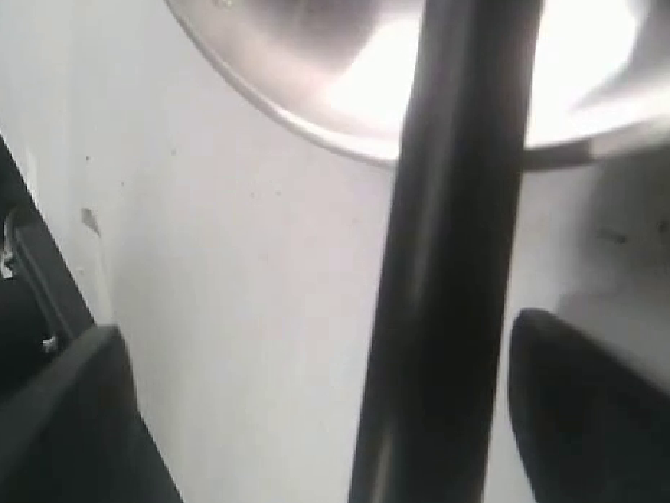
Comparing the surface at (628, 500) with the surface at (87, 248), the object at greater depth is the surface at (87, 248).
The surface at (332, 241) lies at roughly 182mm from the camera.
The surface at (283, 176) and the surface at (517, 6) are 113mm apart.
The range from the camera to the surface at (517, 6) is 89mm.
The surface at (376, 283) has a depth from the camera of 171mm.
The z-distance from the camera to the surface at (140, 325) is 303mm.
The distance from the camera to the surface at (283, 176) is 195mm.
